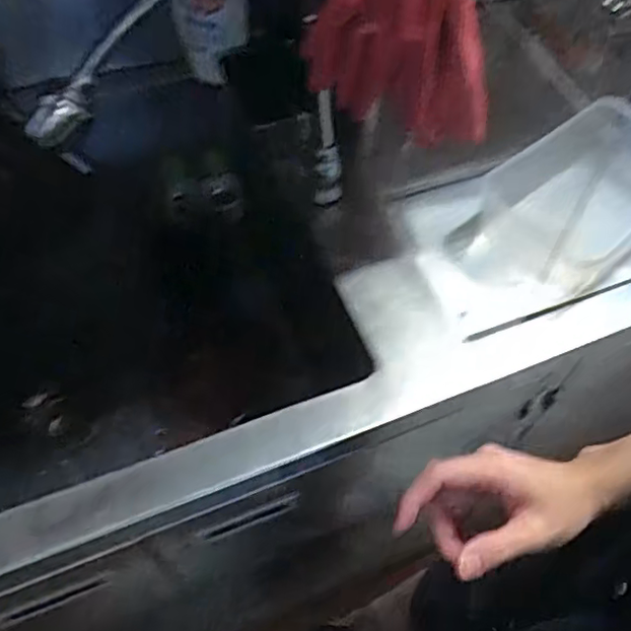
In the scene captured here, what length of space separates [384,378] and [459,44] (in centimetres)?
30.9

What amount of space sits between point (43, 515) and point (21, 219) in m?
0.479

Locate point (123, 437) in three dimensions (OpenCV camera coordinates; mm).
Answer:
(-276, 181, 977)

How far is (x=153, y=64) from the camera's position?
85.3 centimetres

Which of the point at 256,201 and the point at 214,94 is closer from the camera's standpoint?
the point at 214,94

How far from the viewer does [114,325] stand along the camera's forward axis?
0.985 metres

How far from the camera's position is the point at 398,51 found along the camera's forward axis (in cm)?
55.9

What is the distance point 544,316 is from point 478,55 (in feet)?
0.917

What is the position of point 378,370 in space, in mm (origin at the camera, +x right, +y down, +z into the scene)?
(66, 56, 645)

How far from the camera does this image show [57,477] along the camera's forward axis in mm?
930

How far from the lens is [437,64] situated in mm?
571

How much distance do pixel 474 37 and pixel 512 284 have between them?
29.2cm

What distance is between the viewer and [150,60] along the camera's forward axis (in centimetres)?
84.8

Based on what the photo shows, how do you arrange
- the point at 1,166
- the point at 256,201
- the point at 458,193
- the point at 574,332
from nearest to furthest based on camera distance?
the point at 574,332 < the point at 458,193 < the point at 1,166 < the point at 256,201

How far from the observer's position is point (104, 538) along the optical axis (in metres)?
0.561

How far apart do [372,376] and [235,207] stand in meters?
0.434

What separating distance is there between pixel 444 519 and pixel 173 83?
671mm

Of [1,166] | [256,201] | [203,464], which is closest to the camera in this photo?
[203,464]

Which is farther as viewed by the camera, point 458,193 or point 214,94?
point 214,94

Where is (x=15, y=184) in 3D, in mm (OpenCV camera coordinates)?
(-380, -167, 897)

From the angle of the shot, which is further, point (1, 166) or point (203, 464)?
point (1, 166)

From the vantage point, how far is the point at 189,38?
82.0 centimetres

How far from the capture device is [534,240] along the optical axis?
77.1 centimetres
